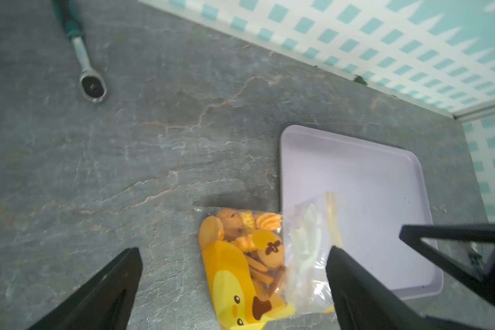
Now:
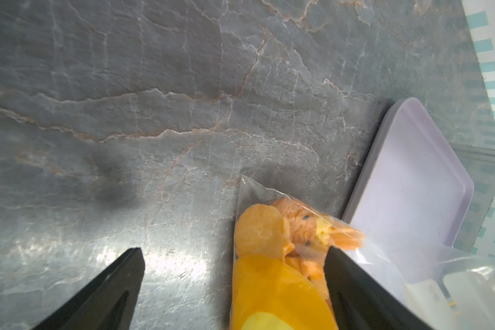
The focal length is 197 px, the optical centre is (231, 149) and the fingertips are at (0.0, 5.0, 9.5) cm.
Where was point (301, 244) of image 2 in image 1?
[236, 231]
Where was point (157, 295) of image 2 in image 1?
[164, 289]
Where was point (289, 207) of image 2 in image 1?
[223, 213]
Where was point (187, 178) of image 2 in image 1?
[164, 217]
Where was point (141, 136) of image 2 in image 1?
[137, 203]
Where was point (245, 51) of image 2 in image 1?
[175, 149]
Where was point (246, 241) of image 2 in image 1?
[204, 241]
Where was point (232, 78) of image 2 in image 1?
[172, 163]
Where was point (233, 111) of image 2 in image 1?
[178, 177]
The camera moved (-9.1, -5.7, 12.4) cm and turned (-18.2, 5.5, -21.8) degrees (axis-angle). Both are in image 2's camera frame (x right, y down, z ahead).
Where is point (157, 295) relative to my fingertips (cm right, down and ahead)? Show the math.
Match in image 1: (164, 289)
Lens distortion: small
Without the rotation = (164, 289) rotated by (18.2, -5.5, 21.8) degrees = (120, 182)
Shift in y = 182 - 295 = -113 px
Pixels from centre = 182 - 149 = 33 px
Depth = (focal length * move down - pixels from centre * move ahead) / shift = (197 * (-5.7) - 33 * 12.4) / (-113) = (-1122.9 - 409.2) / (-113) = -1532.1 / (-113) = 13.6 cm
Right of the camera: about -5.1 cm
Down from the camera: about 9.5 cm
From the fingertips = (right, down, depth) - fingertips = (-5.1, 9.5, 13.6) - (0.0, 5.0, 9.5) = (-5.1, 4.5, 4.1) cm
Between the fingers? no
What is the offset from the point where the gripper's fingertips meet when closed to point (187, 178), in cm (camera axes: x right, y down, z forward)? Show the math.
Match in image 1: (164, 217)
Lens distortion: small, but non-square pixels can throw off triangulation
Depth: about 12.5 cm
Right of the camera = (x - centre x) * depth / focal length = (187 - 231) * 12.5 / 197 = -2.8 cm
Down from the camera = (y - centre y) * depth / focal length = (178 - 149) * 12.5 / 197 = 1.8 cm
From the fingertips = (right, down, depth) - fingertips = (-2.8, 1.8, 12.5) - (0.0, 5.0, 9.5) = (-2.8, -3.2, 3.0) cm
Between the fingers? no
